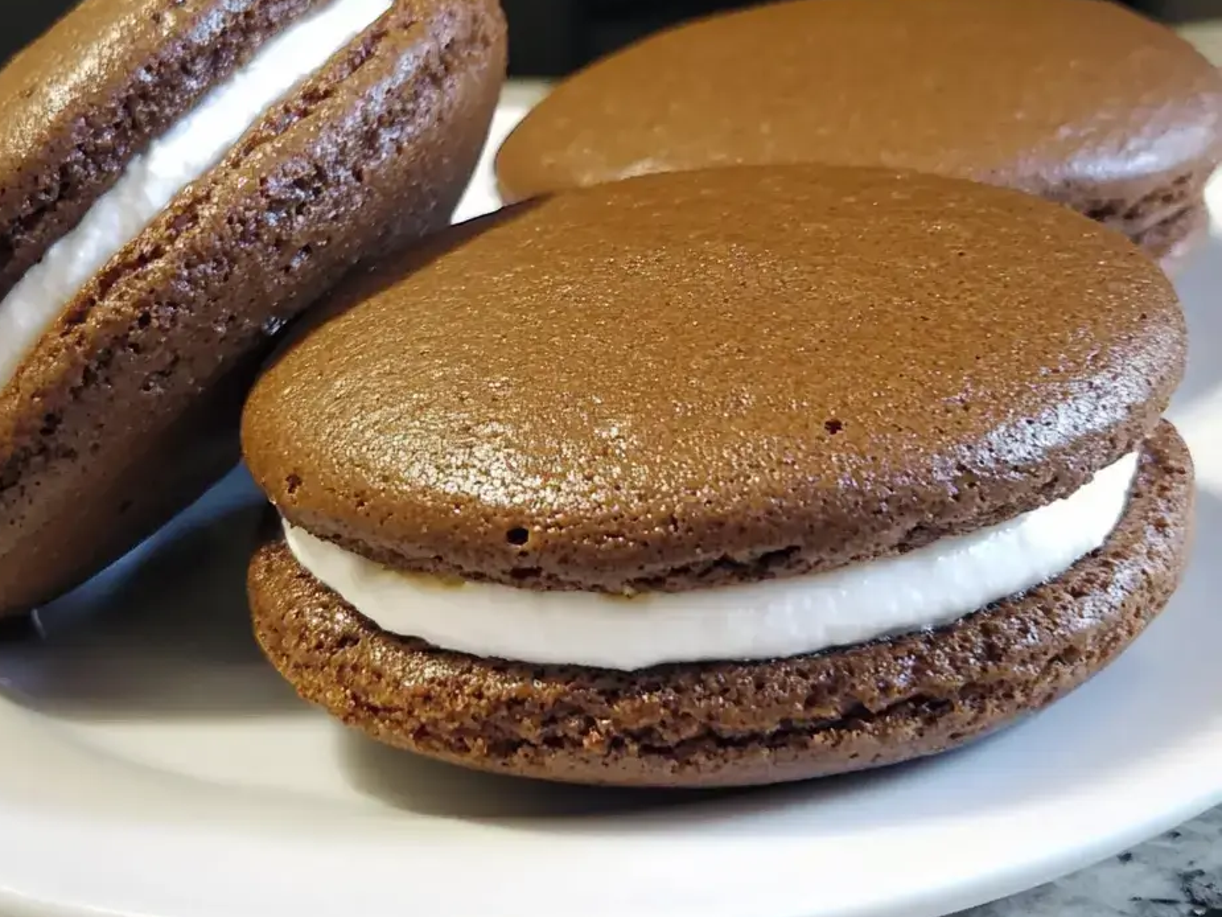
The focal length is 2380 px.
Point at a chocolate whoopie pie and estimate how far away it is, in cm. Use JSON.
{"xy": [723, 477], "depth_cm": 20.6}
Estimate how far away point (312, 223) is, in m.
0.235
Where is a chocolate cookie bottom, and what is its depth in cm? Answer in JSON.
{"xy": [736, 699], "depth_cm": 21.0}
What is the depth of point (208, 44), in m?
0.235
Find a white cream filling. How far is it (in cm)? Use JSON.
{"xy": [731, 609], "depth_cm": 21.0}
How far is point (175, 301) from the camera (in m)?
0.229
